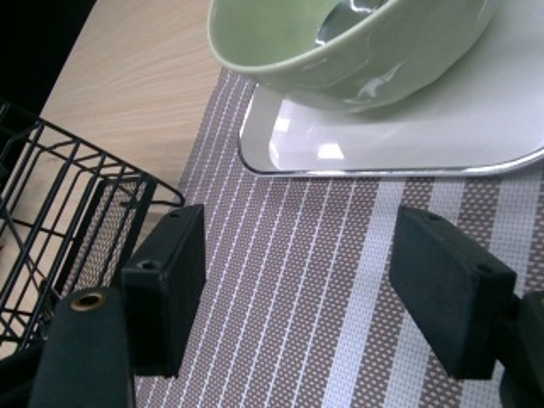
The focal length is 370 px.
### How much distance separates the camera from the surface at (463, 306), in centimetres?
That's 7.1 cm.

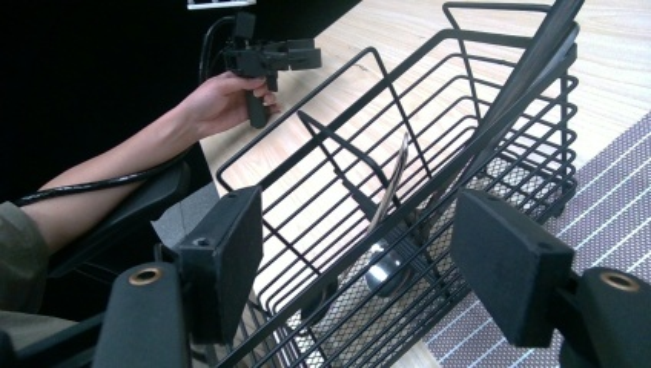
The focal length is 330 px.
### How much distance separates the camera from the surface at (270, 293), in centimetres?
That's 30.1 cm.

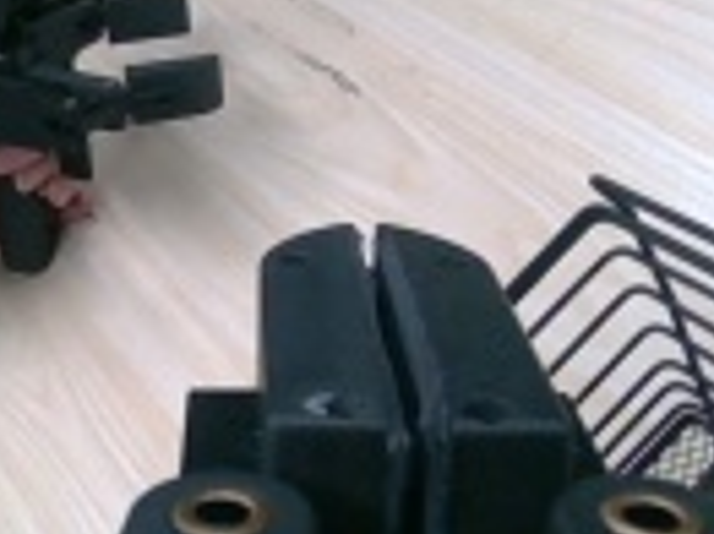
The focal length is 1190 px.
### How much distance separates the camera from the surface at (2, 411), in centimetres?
That's 51.0 cm.

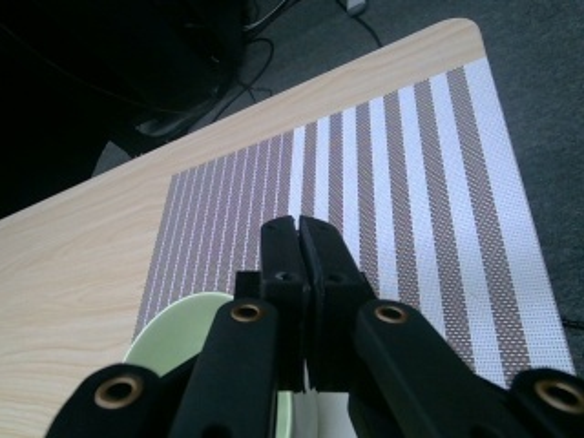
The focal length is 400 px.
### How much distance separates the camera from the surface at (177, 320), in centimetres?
That's 22.6 cm.

